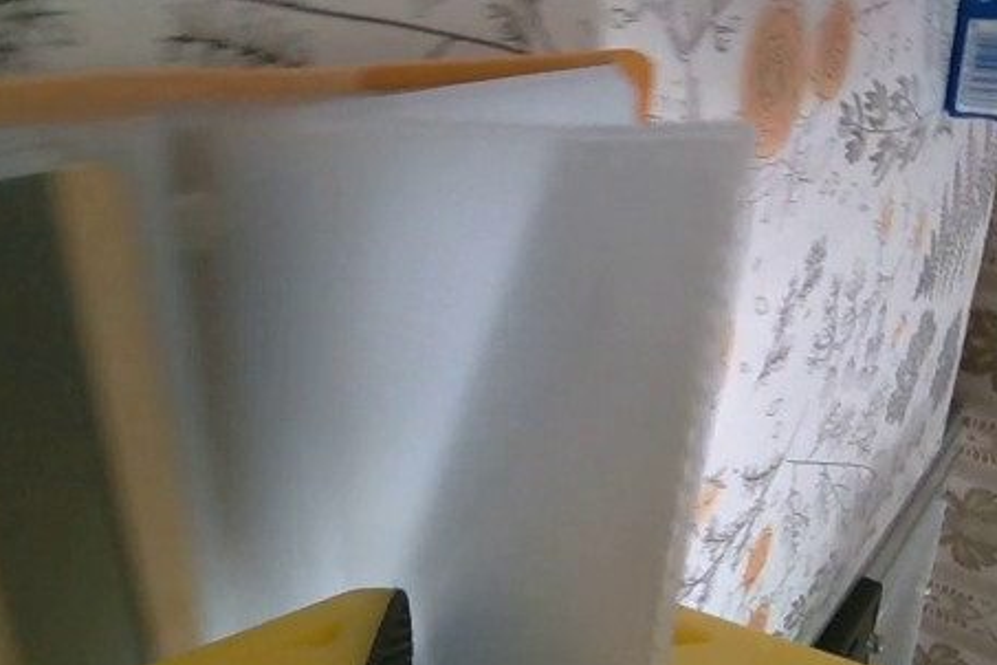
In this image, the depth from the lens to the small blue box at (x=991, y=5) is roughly 32 cm.
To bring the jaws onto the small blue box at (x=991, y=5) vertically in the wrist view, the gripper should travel 4 cm up.
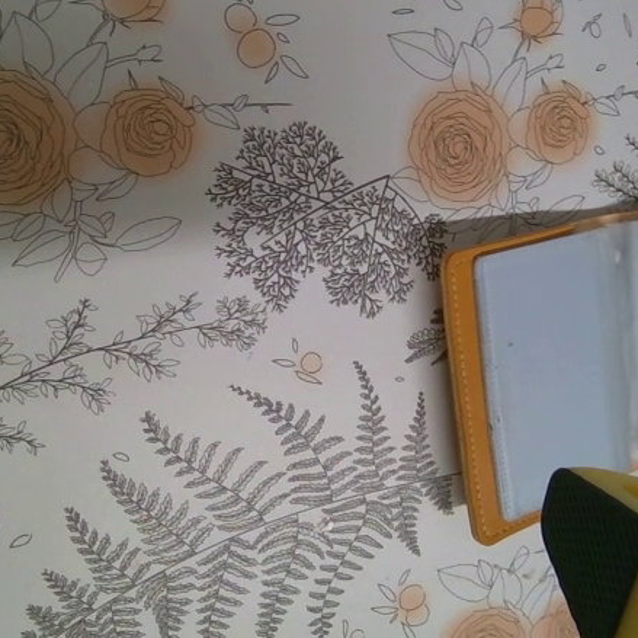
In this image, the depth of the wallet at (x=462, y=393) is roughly 19 cm.
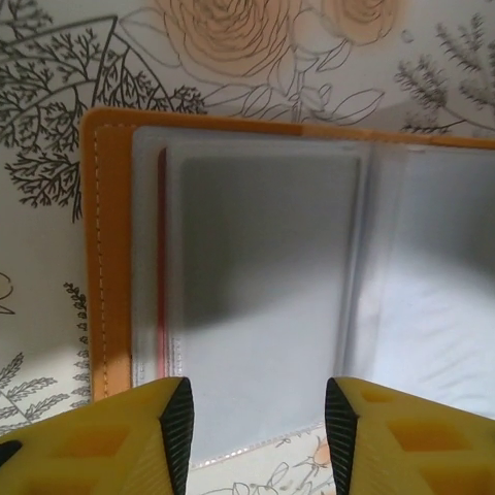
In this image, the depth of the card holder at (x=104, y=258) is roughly 10 cm.
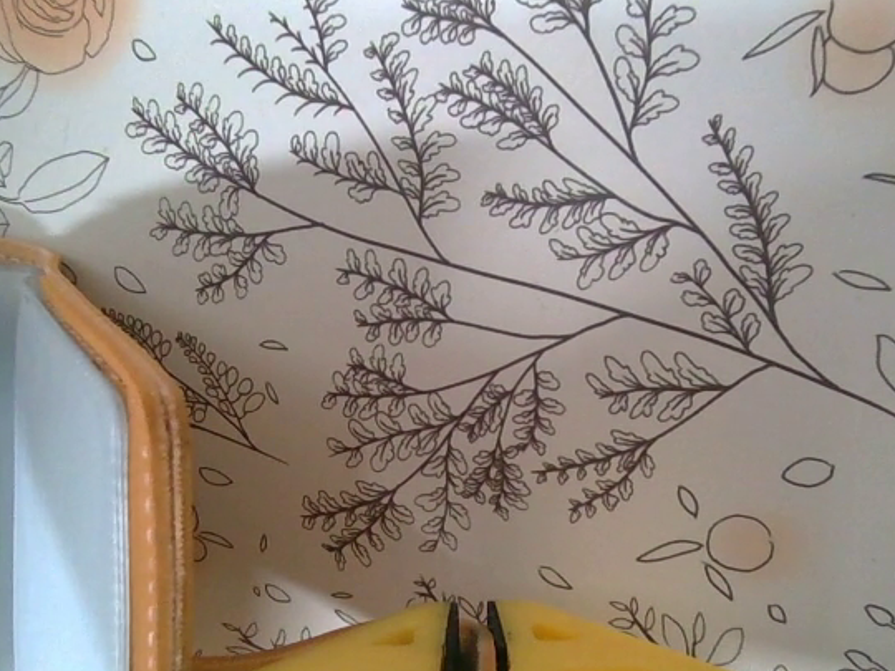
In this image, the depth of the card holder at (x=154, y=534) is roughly 8 cm.
